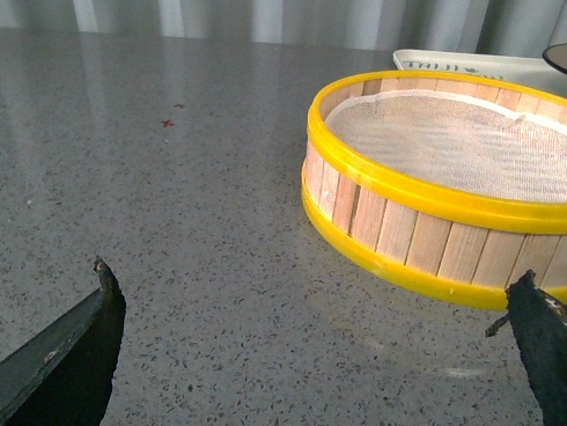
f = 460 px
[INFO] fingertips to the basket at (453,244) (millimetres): 156
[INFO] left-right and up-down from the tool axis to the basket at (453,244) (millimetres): 84 right, 67 down
